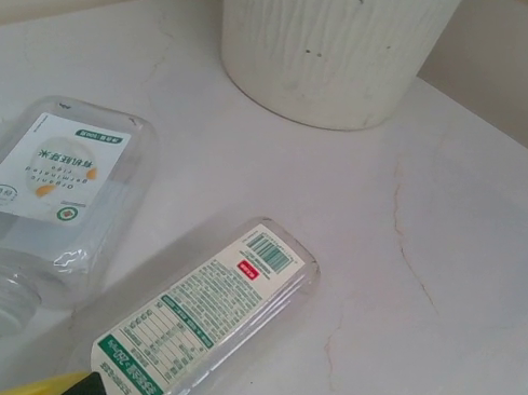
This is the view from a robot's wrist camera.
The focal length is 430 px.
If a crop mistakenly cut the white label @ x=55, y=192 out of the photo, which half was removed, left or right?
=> left
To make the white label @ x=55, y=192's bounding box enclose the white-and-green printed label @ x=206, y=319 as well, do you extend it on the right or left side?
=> right
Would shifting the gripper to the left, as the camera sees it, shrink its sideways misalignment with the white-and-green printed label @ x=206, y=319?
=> yes
